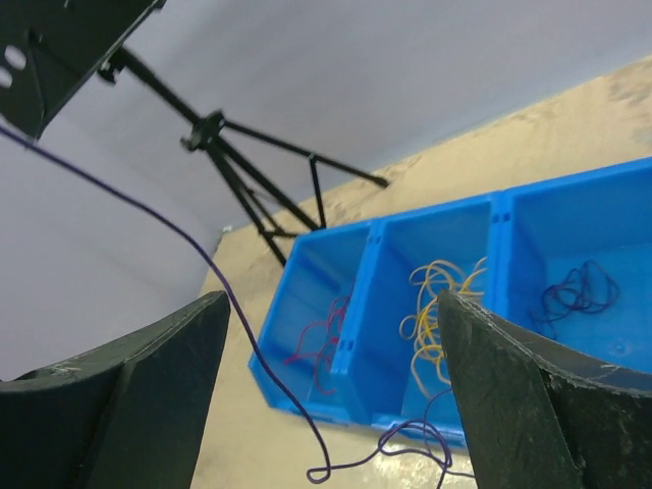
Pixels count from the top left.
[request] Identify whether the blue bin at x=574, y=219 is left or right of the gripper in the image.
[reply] Right
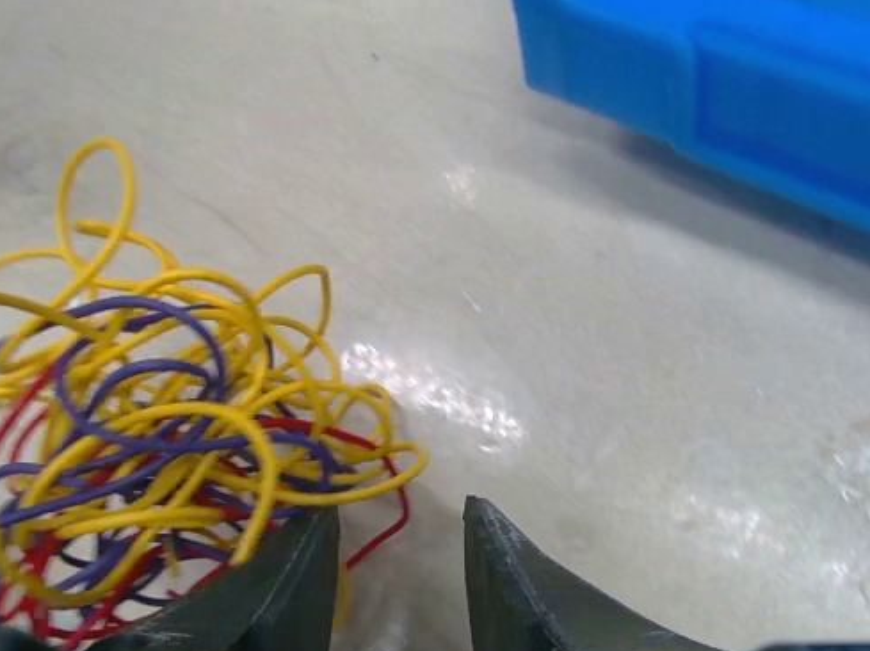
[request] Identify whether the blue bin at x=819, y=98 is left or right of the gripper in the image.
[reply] Right
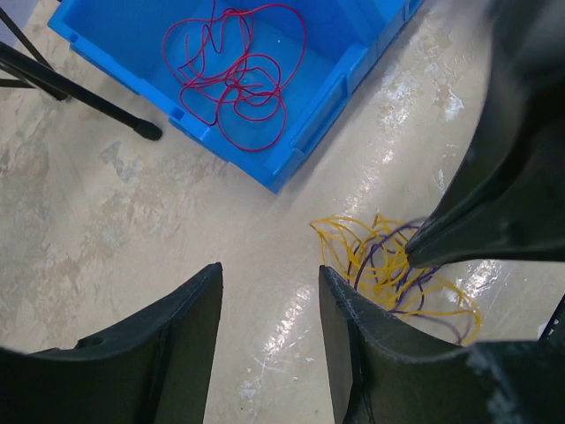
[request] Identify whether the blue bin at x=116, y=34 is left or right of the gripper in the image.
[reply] Left
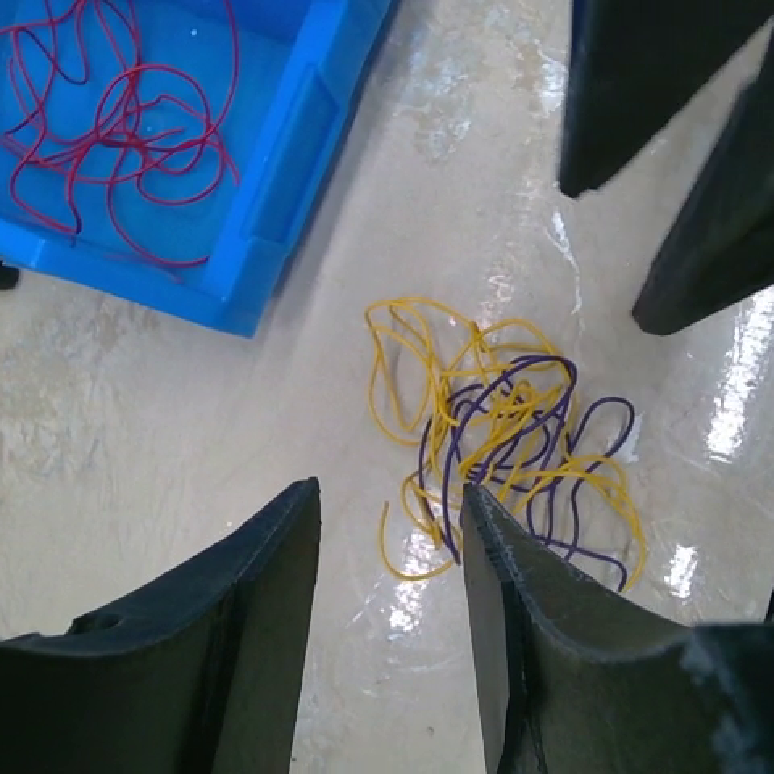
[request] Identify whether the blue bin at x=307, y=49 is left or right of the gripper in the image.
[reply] Left
